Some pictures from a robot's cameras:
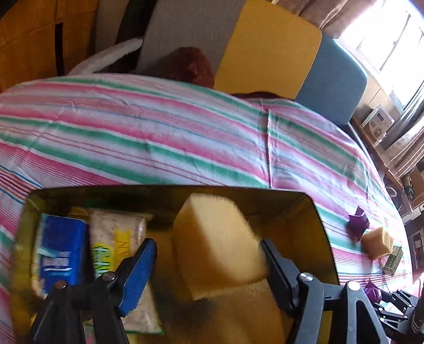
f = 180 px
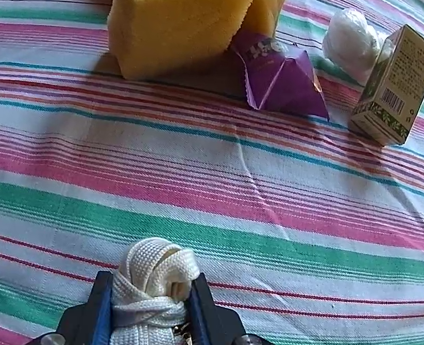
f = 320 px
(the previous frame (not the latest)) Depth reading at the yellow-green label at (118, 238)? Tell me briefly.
About 10.9cm from the camera.
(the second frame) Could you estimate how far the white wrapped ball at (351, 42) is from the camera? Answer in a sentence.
The white wrapped ball at (351, 42) sits about 18.3cm away.
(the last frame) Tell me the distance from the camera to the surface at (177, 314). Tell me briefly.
Roughly 10.0cm from the viewpoint.
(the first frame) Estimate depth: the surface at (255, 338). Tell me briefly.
Approximately 11.2cm.
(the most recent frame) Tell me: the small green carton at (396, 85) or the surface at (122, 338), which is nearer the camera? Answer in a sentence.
The nearer one is the surface at (122, 338).
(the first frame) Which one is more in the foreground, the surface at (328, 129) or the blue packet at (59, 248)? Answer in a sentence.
It's the blue packet at (59, 248).
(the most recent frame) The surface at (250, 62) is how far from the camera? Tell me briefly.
15.7cm.
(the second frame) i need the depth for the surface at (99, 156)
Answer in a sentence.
The surface at (99, 156) sits about 14.3cm away.
